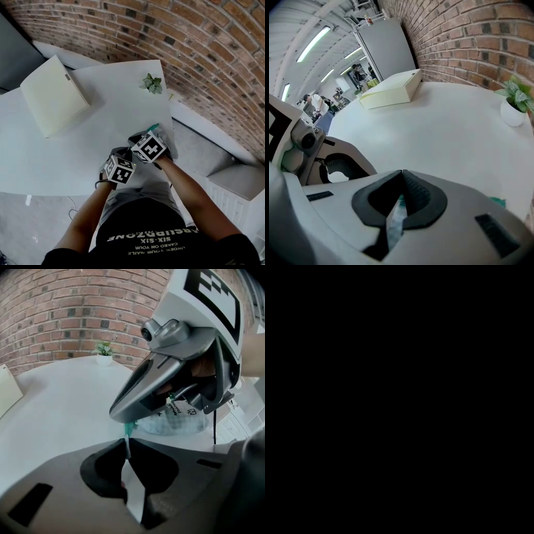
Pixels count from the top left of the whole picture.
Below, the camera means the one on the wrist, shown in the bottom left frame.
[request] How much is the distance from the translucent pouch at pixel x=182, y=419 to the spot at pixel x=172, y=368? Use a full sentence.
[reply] The vector from the translucent pouch at pixel x=182, y=419 to the spot at pixel x=172, y=368 has a length of 4.4 inches.
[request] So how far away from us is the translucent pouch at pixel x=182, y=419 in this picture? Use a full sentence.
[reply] The estimated depth of the translucent pouch at pixel x=182, y=419 from the camera is 5.2 inches.
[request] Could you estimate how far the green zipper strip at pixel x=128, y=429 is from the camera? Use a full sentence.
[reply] The green zipper strip at pixel x=128, y=429 appears at a camera distance of 4.6 inches.
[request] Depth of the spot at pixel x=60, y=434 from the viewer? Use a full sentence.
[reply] From the viewpoint of this photo, the spot at pixel x=60, y=434 is 3.2 inches away.
